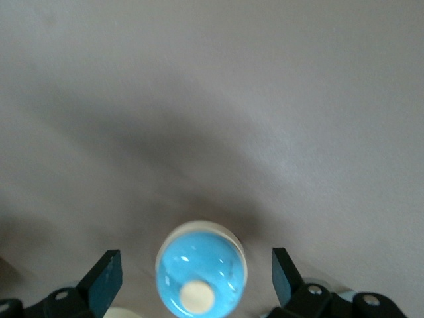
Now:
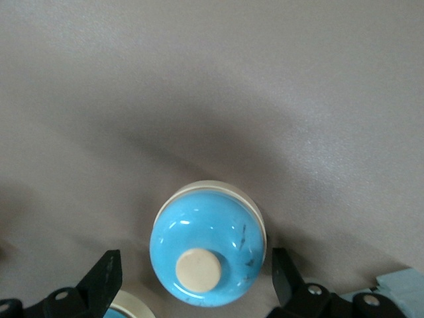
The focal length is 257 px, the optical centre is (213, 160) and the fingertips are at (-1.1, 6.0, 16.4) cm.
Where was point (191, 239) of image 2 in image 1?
[189, 271]
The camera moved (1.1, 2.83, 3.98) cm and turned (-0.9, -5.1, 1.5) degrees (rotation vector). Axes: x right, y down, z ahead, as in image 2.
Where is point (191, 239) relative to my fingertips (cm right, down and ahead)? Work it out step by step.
Same point in image 1: (189, 271)
Lens distortion: small
Without the rotation = (189, 271) rotated by (0.9, 5.1, -1.5) degrees = (215, 266)
Parallax in y = 266 - 239 = 27 px
Pixels from centre = 266 - 160 = 106 px
Depth = (focal length × move down - pixels from centre × move ahead) / parallax = (257 × 2.83 - 106 × 3.98) / 27 = (727.31 - 421.88) / 27 = 305.43 / 27 = 11.3 cm
Right of the camera = (x - centre x) × depth / focal length = (191 - 213) × 11.3 / 257 = -1.0 cm
Down from the camera = (y - centre y) × depth / focal length = (239 - 160) × 11.3 / 257 = 3.5 cm
Offset = (right, down, depth) - fingertips = (-1.0, 3.5, 11.3) - (-1.1, 6.0, 16.4) = (0.1, -2.5, -5.1) cm
Would closing now pinch that exact spot? no
